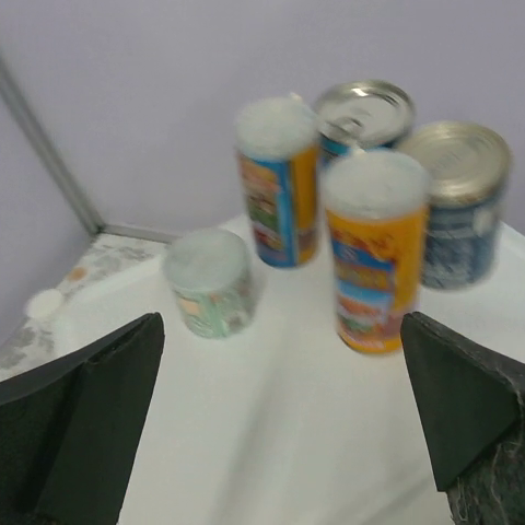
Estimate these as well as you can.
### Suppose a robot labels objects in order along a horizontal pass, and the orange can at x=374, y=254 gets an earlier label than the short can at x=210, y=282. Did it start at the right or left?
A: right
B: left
A: right

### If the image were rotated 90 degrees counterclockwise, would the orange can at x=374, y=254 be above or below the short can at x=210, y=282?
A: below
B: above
B: above

